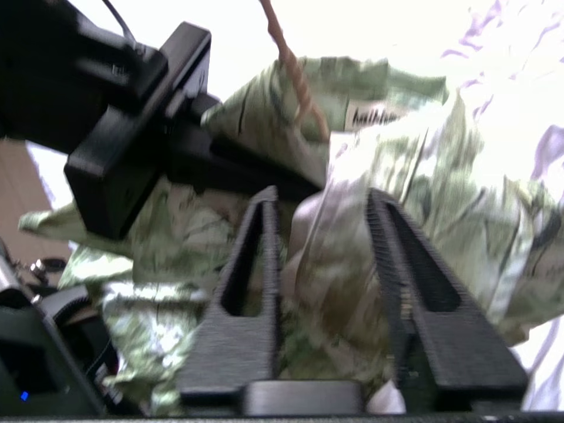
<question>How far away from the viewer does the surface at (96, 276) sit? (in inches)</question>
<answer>21.4</answer>
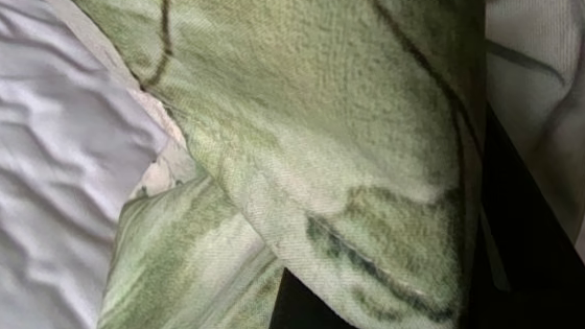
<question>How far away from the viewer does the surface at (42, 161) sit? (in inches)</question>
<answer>20.0</answer>
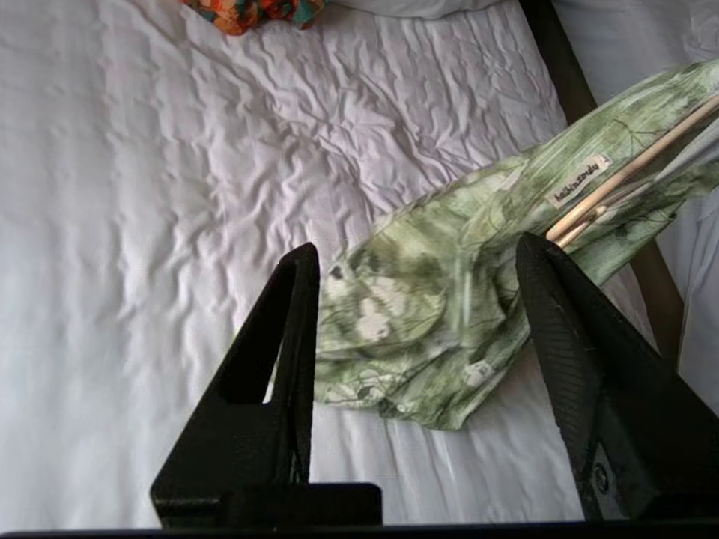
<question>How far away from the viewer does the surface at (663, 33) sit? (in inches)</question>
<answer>57.0</answer>
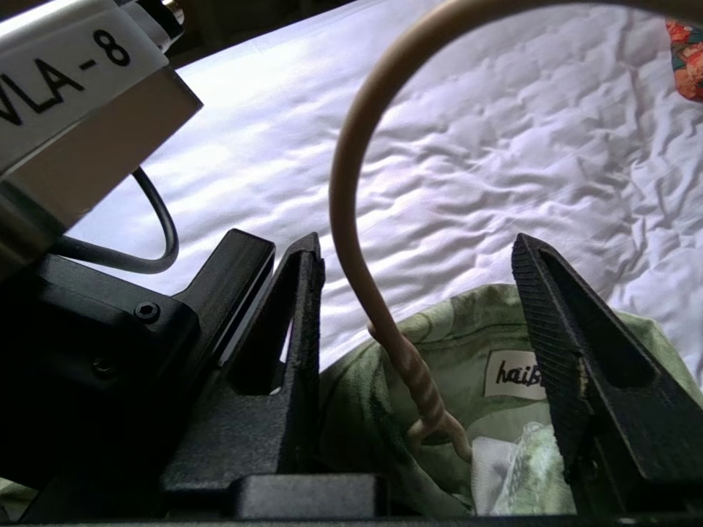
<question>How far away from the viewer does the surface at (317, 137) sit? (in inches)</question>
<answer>25.1</answer>
